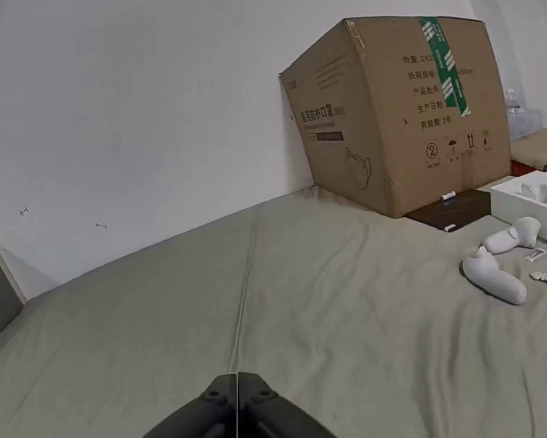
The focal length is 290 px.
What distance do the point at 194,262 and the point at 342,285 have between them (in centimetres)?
47.0

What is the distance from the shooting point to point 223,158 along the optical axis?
3.842 feet

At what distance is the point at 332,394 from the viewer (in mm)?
290

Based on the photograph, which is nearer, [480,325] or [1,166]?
[480,325]

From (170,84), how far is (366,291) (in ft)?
3.440

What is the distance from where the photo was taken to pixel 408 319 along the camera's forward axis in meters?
0.369

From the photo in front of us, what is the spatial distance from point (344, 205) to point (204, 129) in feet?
2.081

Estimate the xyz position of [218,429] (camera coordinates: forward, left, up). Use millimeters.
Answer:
(68, 14, -61)

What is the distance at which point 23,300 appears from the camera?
1.015 m

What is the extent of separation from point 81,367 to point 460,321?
2.202ft

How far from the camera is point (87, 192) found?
3.459 feet

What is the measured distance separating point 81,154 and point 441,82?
1286 millimetres

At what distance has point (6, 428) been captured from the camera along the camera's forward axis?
0.277 m

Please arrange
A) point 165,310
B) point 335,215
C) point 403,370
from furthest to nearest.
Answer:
1. point 335,215
2. point 165,310
3. point 403,370

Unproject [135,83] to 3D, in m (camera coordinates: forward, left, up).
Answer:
(1.009, 0.532, 0.567)

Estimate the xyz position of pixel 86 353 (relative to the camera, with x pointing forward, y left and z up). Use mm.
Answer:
(483, 396, -281)

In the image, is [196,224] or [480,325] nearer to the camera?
[480,325]

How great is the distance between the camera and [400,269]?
0.490m

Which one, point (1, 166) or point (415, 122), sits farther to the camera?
point (1, 166)

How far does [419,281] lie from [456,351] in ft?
0.536

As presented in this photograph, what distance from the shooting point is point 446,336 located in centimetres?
31.6

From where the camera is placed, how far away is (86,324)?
0.616 m

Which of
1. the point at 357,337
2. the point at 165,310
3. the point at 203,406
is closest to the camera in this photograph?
the point at 203,406
